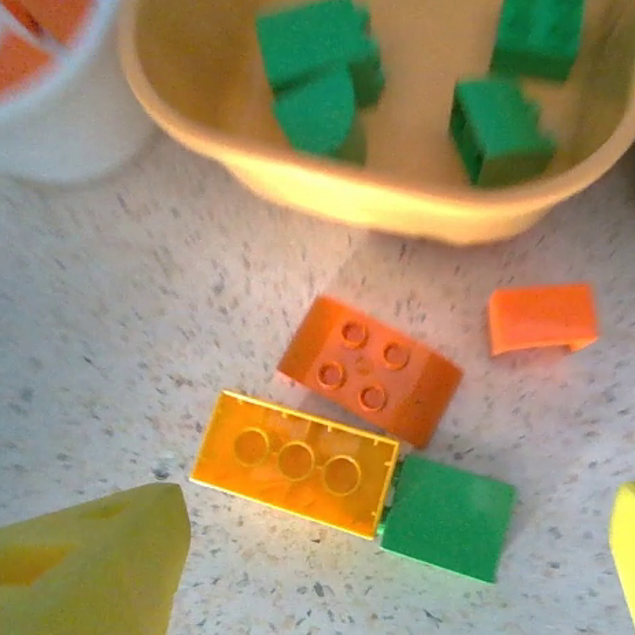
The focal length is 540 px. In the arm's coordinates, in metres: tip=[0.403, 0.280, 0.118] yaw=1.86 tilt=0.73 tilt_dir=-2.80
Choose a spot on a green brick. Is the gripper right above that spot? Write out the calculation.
Green brick: pixel (446, 516)
Going straight down, the gripper lands at: (410, 487)
Error right in the image ≈ 0.012 m
Error up in the image ≈ -0.010 m
Image right, in the arm's axes = (cos(yaw), sin(yaw)) = (cos(1.86), sin(1.86)) = (-0.285, 0.958)
Image up, in the arm's axes = (-sin(yaw), cos(yaw)) = (-0.958, -0.285)
Move = error right · image right + error up · image up = 0.012 · (-0.285, 0.958) + (-0.010) · (-0.958, -0.285) = (0.006, 0.014) m
Target = tip + move = (0.403, 0.280) + (0.006, 0.014) = (0.409, 0.294) m
Distance to move = √(0.006² + 0.014²) = 0.015 m
Lined up (within 0.02 m)? 0.015 < 0.02, so yes
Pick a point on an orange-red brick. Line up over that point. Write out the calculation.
Orange-red brick: pixel (368, 370)
Going straight down, the gripper lands at: (410, 487)
Error right in the image ≈ -0.014 m
Error up in the image ≈ 0.038 m
Image right, in the arm's axes = (cos(yaw), sin(yaw)) = (cos(1.86), sin(1.86)) = (-0.285, 0.958)
Image up, in the arm's axes = (-sin(yaw), cos(yaw)) = (-0.958, -0.285)
Move = error right · image right + error up · image up = -0.014 · (-0.285, 0.958) + 0.038 · (-0.958, -0.285) = (-0.032, -0.024) m
Target = tip + move = (0.403, 0.280) + (-0.032, -0.024) = (0.371, 0.256) m
Distance to move = √((-0.032)² + (-0.024)²) = 0.040 m
Lined up before moving (within 0.02 m)? 0.040 ≥ 0.02, so no
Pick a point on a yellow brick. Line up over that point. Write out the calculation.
Yellow brick: pixel (295, 464)
Going straight down, the gripper lands at: (410, 487)
Error right in the image ≈ -0.038 m
Error up in the image ≈ 0.007 m
Image right, in the arm's axes = (cos(yaw), sin(yaw)) = (cos(1.86), sin(1.86)) = (-0.285, 0.958)
Image up, in the arm's axes = (-sin(yaw), cos(yaw)) = (-0.958, -0.285)
Move = error right · image right + error up · image up = -0.038 · (-0.285, 0.958) + 0.007 · (-0.958, -0.285) = (0.004, -0.038) m
Target = tip + move = (0.403, 0.280) + (0.004, -0.038) = (0.407, 0.242) m
Distance to move = √(0.004² + (-0.038)²) = 0.038 m
Lined up before moving (within 0.02 m)? 0.038 ≥ 0.02, so no
